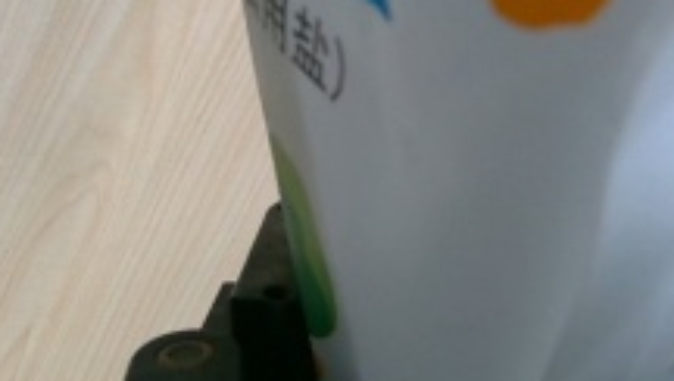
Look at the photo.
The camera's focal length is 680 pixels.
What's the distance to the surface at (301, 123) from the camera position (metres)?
about 0.064 m
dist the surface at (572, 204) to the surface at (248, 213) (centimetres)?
about 33.9 cm
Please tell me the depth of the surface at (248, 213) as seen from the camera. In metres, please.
about 0.382 m
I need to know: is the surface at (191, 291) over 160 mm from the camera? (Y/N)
Y
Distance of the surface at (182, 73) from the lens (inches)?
about 10.7 in
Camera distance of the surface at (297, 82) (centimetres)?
about 6.2 cm
